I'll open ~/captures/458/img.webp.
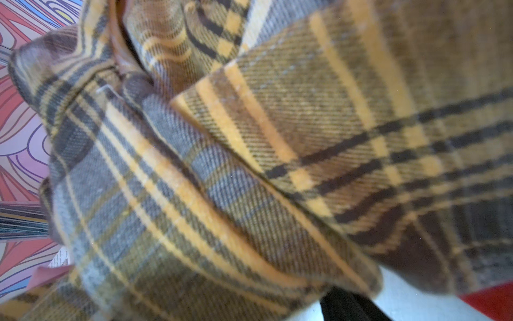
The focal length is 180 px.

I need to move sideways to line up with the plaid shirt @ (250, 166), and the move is 0.2 centimeters right.
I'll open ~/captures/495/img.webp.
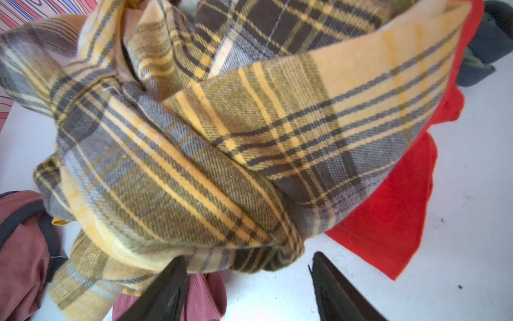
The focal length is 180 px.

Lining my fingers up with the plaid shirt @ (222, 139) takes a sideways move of 1.2 centimeters left.
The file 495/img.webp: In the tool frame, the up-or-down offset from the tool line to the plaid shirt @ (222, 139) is 5.3 centimeters up.
